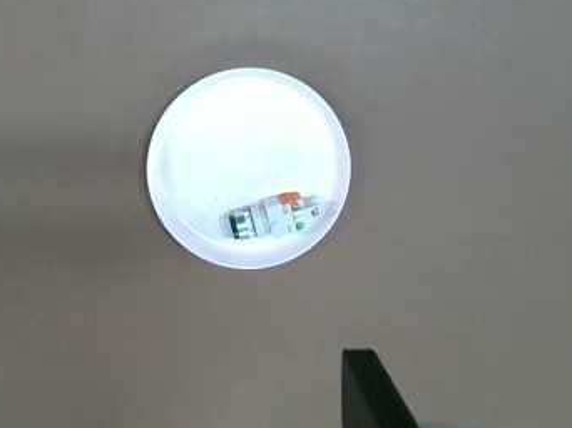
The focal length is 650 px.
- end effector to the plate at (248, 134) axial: 17.2 in
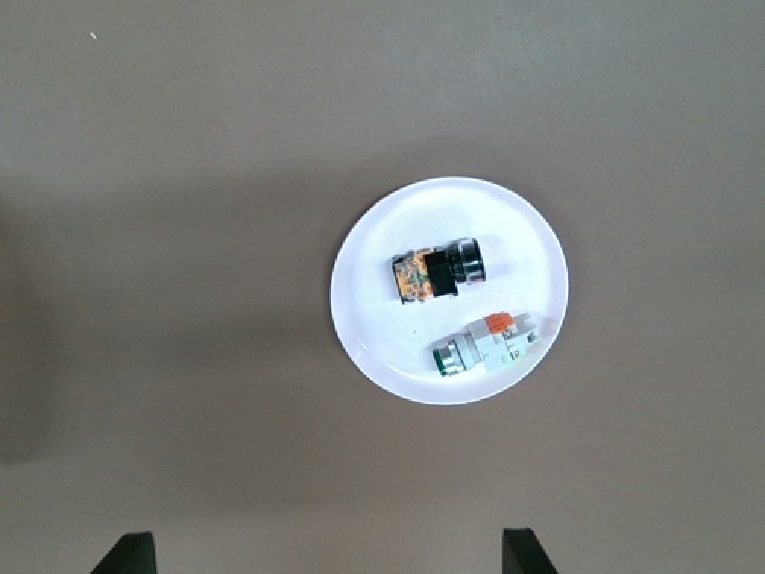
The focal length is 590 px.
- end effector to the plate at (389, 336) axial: 12.8 in
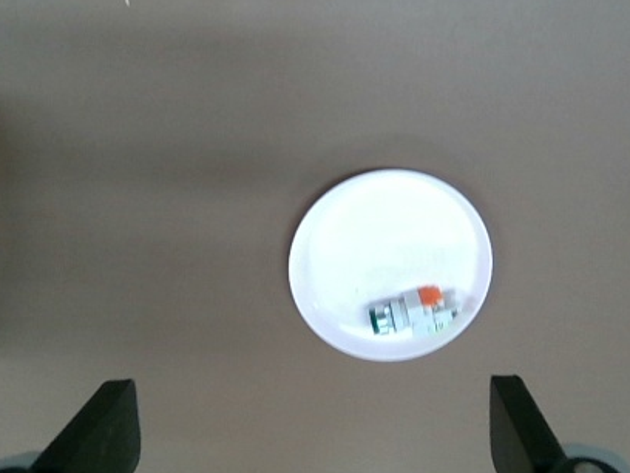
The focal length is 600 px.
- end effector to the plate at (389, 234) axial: 15.0 in
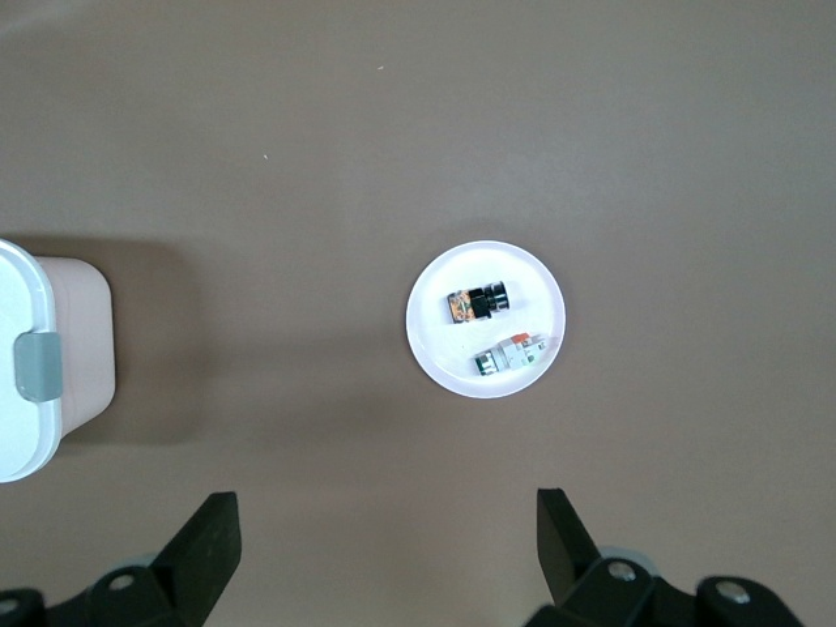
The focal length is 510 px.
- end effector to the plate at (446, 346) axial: 17.4 in
